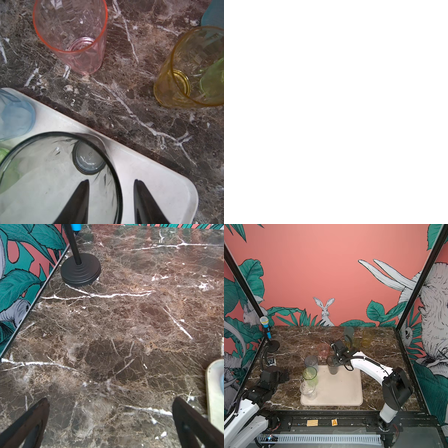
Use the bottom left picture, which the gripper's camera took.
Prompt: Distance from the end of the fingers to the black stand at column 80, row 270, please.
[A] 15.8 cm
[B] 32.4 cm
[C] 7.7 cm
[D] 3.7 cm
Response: B

